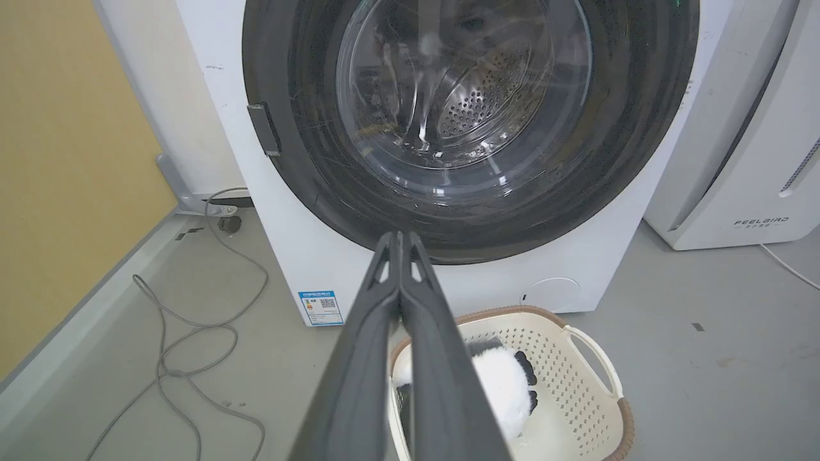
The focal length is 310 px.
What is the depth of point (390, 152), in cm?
45.0
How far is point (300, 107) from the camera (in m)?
0.36
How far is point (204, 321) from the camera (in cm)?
73.3
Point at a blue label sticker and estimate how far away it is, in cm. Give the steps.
Location: (320, 305)
Opposite edges: (304, 309), (338, 307)
Size in pixels = √((338 - 304)² + (309 - 307)²) = 34 px
True size ≈ 6.8 cm
Distance = focal length · true size / size in pixels = 310 · 6.8 / 34 = 62.0 cm
